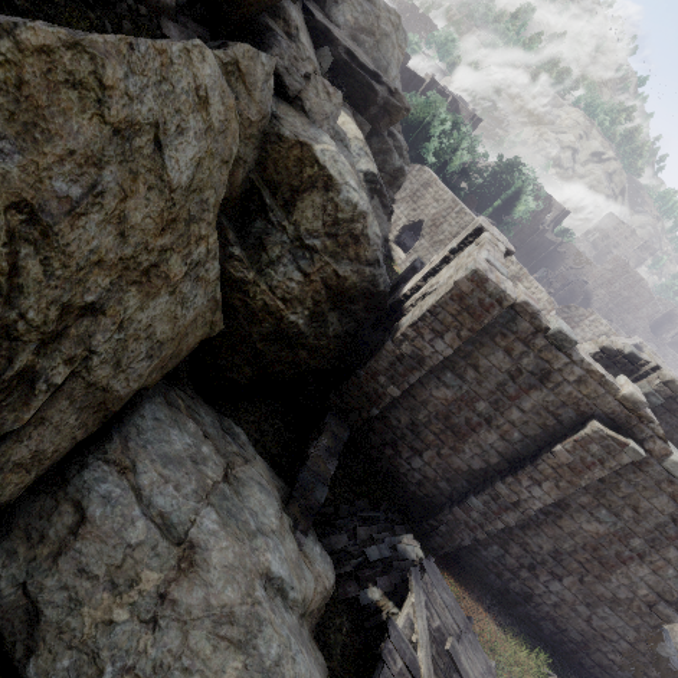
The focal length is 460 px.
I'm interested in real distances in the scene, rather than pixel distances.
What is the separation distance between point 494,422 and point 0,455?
11668 mm

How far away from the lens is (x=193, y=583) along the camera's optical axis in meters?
7.55

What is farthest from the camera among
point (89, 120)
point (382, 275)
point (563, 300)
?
point (563, 300)

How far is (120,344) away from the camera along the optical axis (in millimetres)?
7555

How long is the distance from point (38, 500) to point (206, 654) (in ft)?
12.0

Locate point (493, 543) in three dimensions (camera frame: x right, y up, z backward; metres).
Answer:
(4.74, -6.36, -15.32)

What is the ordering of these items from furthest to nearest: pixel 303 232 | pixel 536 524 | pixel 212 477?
pixel 536 524 → pixel 303 232 → pixel 212 477

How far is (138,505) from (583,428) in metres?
10.9

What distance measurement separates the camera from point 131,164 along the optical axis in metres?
6.53

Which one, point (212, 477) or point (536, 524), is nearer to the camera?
point (212, 477)

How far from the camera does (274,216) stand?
11039 mm

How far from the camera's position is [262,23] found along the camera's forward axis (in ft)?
39.8

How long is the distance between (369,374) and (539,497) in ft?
18.9

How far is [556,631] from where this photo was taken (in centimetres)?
1614

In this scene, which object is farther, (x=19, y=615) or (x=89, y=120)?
(x=19, y=615)

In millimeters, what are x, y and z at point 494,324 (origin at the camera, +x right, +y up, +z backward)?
(3944, 411, -12294)

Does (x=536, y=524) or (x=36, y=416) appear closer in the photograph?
(x=36, y=416)

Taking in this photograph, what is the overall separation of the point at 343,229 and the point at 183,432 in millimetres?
6269

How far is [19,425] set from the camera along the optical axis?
619 cm

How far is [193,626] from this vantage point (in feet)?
23.6

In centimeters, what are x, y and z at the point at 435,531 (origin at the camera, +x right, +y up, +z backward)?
(296, -602, -1518)

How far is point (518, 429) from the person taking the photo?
13.4 meters

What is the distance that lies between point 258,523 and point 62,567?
11.8 ft
